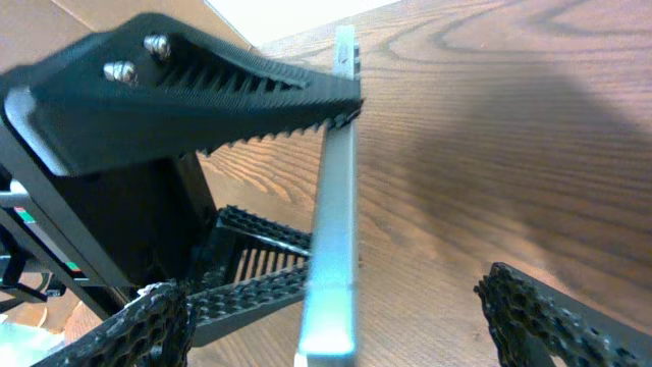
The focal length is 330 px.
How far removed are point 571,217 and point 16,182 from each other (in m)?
0.271

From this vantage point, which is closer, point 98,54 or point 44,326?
point 98,54

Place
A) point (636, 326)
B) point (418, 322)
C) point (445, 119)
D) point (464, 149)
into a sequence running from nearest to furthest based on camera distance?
1. point (636, 326)
2. point (418, 322)
3. point (464, 149)
4. point (445, 119)

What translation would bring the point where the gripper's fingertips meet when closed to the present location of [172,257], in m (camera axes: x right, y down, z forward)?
(-0.063, -0.003, 0.043)

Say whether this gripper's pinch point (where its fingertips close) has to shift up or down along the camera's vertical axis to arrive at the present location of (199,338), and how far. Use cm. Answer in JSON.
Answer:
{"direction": "down", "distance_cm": 2.8}

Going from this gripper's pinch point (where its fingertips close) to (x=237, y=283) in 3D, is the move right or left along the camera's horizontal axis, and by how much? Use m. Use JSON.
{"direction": "left", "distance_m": 0.036}

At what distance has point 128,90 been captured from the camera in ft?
0.244

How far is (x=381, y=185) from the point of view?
1.093 ft

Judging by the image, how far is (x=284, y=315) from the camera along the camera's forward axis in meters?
0.325

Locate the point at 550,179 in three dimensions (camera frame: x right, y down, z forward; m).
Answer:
(0.161, -0.001, 0.232)

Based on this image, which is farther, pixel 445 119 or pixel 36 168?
pixel 445 119

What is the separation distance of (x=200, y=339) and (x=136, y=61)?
0.346 ft

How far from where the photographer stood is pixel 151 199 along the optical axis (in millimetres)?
123

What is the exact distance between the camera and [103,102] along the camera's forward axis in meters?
0.070

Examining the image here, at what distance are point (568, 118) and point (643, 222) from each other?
9.1 cm

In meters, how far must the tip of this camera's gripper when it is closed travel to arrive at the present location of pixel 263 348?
0.267

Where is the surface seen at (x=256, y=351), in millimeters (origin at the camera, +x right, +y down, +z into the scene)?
(-66, 168, 326)

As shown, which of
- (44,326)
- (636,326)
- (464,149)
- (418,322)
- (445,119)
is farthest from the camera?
(44,326)

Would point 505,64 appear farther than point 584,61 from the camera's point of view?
Yes

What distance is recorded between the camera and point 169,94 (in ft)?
0.254

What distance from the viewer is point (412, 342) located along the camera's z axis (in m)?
0.236

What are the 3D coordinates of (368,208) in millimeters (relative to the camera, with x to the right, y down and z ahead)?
(45, 26, 328)

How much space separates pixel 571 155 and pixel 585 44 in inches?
4.24

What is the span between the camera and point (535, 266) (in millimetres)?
211

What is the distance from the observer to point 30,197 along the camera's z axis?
0.262 feet

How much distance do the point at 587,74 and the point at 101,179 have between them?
32.3 centimetres

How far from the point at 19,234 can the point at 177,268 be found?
0.059 m
